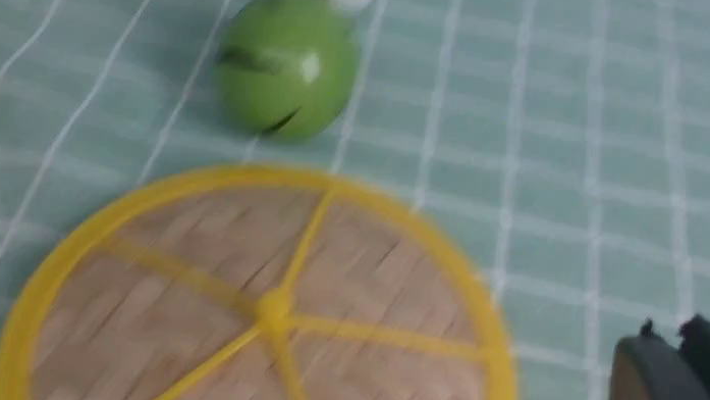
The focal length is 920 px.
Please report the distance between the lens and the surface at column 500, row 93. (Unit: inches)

About 20.9 inches

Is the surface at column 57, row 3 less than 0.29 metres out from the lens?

No

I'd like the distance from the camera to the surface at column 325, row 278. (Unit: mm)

About 406 millimetres

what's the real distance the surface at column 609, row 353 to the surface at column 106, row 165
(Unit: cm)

About 25.8 centimetres

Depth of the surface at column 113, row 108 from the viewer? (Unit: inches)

About 19.1 inches

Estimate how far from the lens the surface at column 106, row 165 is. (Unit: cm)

About 46.1 centimetres

